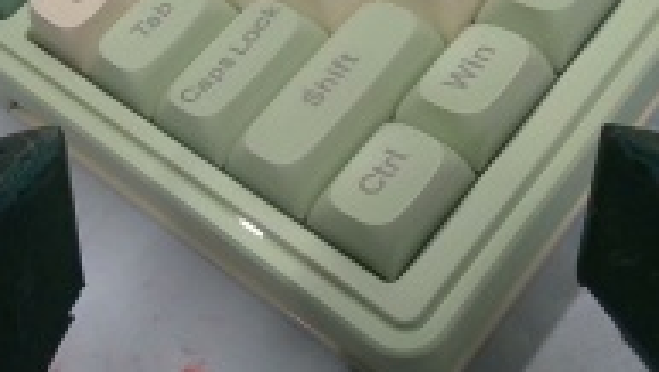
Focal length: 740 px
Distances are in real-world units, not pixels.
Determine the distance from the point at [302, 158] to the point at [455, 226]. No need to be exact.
About 26 mm
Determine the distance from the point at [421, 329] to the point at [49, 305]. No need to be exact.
About 54 mm
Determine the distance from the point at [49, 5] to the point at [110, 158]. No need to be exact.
About 33 mm
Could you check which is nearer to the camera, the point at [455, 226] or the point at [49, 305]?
The point at [49, 305]
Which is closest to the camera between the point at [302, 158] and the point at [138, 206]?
The point at [302, 158]
